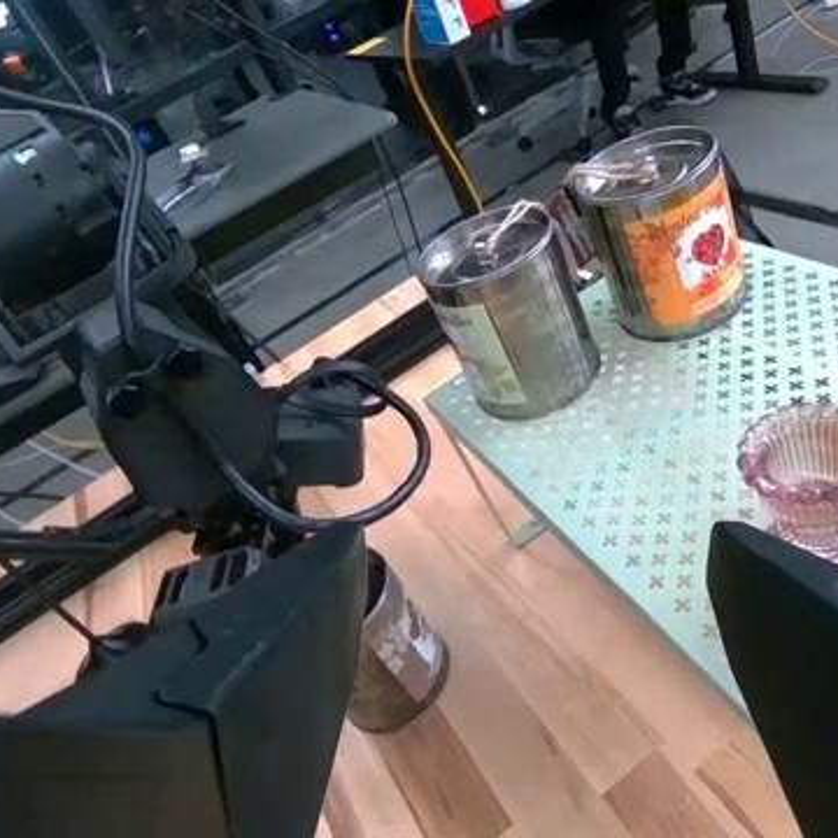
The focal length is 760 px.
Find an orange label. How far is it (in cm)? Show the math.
Position in the image: (685, 243)
Edges: (636, 269), (736, 238)
Size in the image = sqrt((736 - 636)**2 + (269 - 238)**2) = 105 px
True size ~ 5.6 cm
Depth = focal length * true size / size in the image = 760 * 5.6 / 105 = 40.5 cm
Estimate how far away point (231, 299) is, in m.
3.516
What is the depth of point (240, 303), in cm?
342.1
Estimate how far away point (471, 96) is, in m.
3.371
